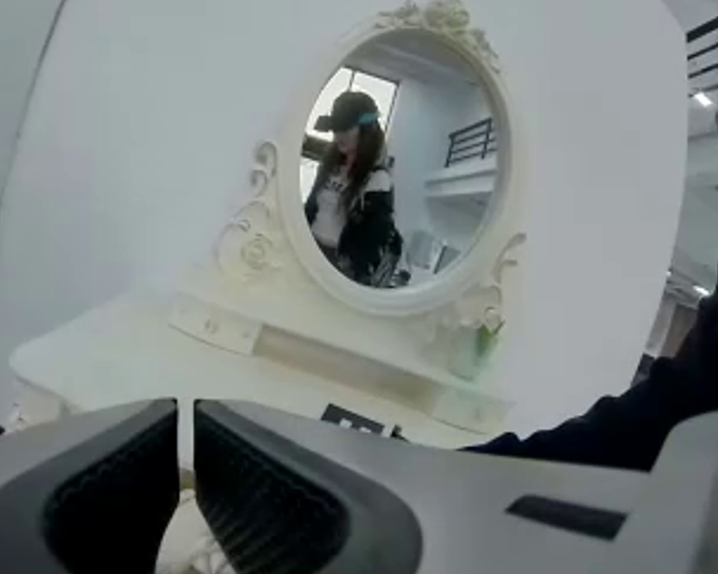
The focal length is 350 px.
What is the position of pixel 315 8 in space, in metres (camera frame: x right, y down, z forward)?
(-0.045, -0.611, 0.666)

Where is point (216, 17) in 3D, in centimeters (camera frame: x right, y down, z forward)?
(-27.4, -61.8, 63.1)

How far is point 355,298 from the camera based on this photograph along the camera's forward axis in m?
0.779

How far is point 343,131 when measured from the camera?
2.435 ft

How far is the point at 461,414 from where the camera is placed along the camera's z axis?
755 mm

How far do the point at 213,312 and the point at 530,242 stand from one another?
0.703 metres

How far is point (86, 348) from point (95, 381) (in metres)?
0.081

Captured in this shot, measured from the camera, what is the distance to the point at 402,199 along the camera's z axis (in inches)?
31.98

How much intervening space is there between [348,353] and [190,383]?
32.6 cm

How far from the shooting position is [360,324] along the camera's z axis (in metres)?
0.789

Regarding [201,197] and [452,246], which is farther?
[452,246]

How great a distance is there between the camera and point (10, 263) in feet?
2.092

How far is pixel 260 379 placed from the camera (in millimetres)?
602

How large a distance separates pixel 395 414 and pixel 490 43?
2.599 feet

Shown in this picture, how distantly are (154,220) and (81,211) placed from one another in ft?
0.677

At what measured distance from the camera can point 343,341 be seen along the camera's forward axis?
725 millimetres

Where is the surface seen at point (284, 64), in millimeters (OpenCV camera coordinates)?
(-127, -477, 679)

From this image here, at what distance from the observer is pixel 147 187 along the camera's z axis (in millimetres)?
674

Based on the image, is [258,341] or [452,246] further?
[452,246]

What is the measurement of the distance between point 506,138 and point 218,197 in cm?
65.6

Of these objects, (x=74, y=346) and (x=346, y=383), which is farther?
(x=346, y=383)
